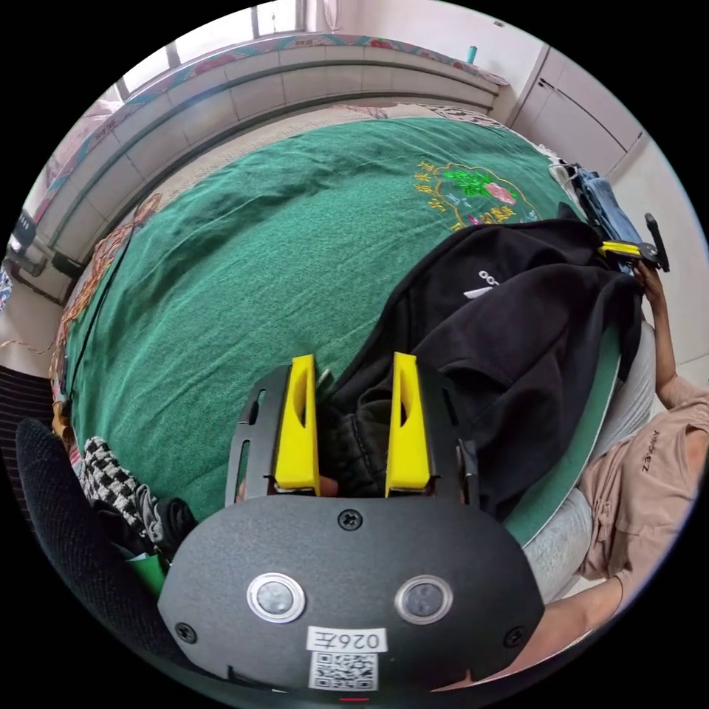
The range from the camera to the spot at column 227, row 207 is 11.1 inches.
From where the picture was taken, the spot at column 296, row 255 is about 10.9 inches away.
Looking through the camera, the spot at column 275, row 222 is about 11.7 inches away.
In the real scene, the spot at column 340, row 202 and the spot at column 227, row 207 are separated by 8.6 inches, point to point.
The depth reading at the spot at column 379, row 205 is 12.0 inches.
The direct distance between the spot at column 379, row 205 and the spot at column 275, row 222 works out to 7.3 inches.
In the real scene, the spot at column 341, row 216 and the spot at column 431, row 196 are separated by 7.8 inches, point to point.
